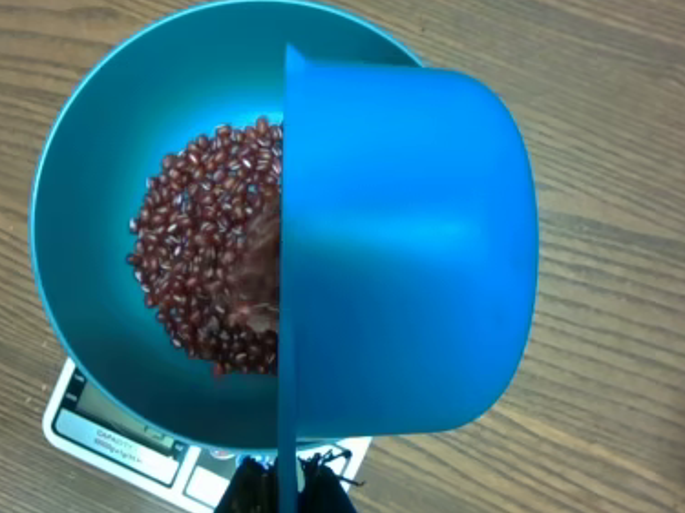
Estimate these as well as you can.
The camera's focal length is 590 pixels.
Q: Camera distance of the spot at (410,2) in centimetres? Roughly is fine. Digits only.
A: 33
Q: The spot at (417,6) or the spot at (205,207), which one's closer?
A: spot at (205,207)
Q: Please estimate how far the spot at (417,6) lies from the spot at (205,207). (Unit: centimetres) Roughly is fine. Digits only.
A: 17
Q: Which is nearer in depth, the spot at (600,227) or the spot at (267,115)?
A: spot at (267,115)
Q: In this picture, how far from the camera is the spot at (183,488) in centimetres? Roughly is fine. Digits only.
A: 28
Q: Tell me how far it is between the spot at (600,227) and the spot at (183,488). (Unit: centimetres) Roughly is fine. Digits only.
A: 25
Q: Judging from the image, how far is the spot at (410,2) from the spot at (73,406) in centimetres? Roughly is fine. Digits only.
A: 28
